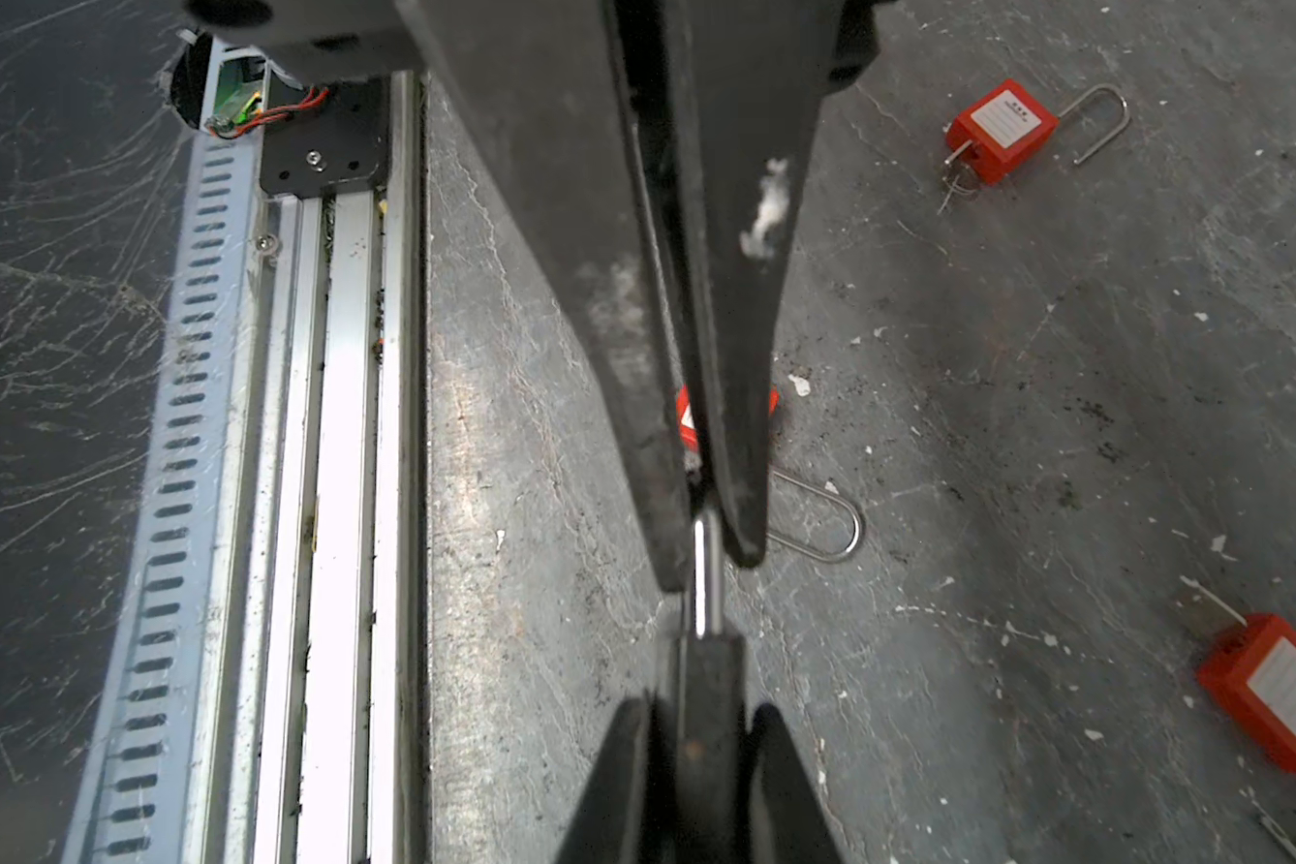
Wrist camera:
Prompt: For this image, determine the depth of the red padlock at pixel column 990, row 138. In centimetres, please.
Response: 36.2

